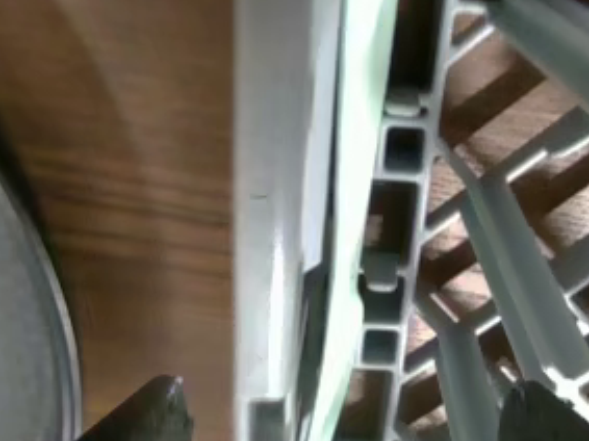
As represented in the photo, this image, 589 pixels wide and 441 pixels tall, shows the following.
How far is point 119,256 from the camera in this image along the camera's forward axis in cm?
22.4

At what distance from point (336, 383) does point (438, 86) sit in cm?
9.2

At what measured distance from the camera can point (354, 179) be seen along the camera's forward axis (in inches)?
6.83

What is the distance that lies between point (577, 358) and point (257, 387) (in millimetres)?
57

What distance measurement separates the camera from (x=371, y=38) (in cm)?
15.4

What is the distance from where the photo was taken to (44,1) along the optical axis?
0.185 metres

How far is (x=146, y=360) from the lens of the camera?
0.244 metres

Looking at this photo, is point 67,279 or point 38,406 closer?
point 67,279

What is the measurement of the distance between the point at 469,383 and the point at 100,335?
12.5 cm

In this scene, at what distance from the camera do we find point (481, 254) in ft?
0.531

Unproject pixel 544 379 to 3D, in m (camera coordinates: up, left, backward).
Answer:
(-0.028, -0.045, -0.120)

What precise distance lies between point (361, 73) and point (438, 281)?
0.290 ft

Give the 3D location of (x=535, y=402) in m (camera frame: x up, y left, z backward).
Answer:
(-0.023, -0.030, -0.084)

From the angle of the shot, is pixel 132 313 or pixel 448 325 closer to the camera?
pixel 448 325

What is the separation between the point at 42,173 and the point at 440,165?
0.120 m

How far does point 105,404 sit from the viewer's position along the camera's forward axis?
0.837 feet

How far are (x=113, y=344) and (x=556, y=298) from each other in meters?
0.158

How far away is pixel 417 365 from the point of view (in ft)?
0.727

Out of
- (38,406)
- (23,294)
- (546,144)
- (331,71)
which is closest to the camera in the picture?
(331,71)

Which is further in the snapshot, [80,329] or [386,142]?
[80,329]

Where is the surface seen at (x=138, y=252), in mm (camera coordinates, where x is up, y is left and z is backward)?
(-10, 49, -222)

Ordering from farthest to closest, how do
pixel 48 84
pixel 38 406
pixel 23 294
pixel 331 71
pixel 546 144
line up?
1. pixel 38 406
2. pixel 23 294
3. pixel 48 84
4. pixel 546 144
5. pixel 331 71

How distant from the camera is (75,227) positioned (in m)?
0.219
